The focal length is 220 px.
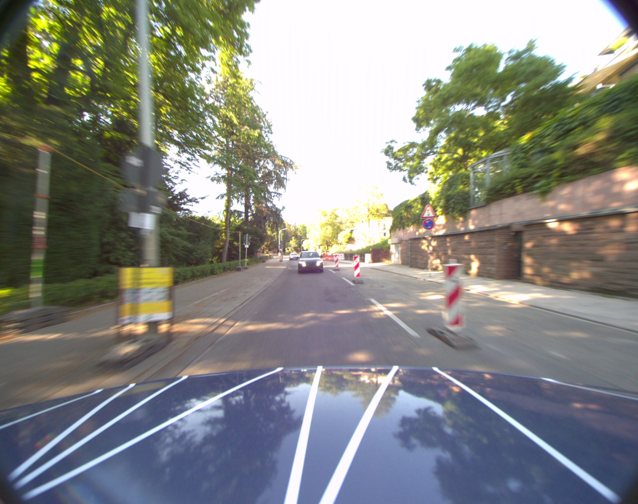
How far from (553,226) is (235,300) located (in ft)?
35.8

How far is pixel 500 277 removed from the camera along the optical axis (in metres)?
9.75

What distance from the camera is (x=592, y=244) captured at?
21.1 feet

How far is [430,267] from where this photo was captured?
49.1 ft

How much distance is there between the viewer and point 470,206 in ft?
40.2

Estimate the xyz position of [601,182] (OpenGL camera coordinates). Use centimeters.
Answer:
(836, 213, -666)

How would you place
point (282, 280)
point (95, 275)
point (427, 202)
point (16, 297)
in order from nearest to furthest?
point (16, 297), point (95, 275), point (282, 280), point (427, 202)

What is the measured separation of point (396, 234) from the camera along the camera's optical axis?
23.4 m

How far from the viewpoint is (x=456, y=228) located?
1333 centimetres

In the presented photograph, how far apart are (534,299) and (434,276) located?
6070mm

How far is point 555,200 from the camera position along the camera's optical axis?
26.0 ft

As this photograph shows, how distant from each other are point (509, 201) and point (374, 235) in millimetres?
52574

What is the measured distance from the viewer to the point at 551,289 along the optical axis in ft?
24.7

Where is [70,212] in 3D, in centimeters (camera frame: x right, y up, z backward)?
(-656, 111, -587)

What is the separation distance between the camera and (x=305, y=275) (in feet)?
52.8

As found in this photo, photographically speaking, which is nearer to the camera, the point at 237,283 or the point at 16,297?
the point at 16,297

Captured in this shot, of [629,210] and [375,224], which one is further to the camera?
[375,224]

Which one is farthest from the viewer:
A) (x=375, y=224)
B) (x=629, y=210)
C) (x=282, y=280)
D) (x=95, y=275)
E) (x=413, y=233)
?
(x=375, y=224)

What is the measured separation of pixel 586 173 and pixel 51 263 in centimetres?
1568

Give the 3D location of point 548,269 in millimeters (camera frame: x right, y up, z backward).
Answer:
(7774, -503, -7645)

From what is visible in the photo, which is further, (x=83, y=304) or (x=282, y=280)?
(x=282, y=280)

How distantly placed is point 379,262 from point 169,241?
21079 millimetres

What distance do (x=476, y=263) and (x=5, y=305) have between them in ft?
49.5
